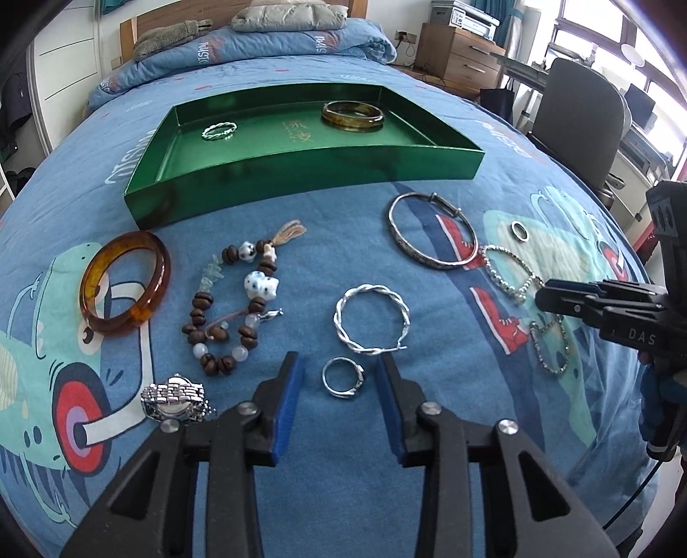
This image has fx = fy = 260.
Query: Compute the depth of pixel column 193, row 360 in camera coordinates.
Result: 11.6 cm
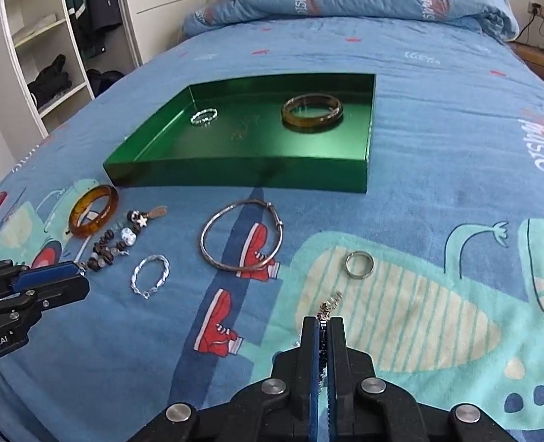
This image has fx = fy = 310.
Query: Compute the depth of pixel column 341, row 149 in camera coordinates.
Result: 30.3 cm
